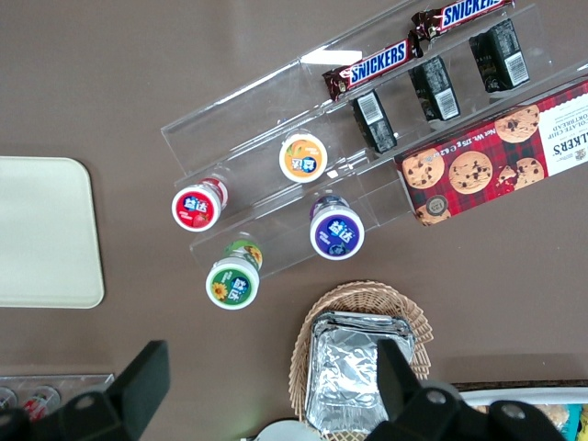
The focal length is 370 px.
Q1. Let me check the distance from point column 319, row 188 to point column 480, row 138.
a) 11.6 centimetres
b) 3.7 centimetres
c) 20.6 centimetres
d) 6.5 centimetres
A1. c)

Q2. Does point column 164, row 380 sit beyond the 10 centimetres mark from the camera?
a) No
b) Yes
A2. b)

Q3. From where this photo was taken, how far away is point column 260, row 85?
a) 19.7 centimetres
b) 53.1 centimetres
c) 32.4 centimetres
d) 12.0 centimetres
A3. b)

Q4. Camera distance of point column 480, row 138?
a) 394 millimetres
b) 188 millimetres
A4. a)

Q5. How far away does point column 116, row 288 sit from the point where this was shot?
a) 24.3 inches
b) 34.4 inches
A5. a)

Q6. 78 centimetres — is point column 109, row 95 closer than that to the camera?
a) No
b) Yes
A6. b)

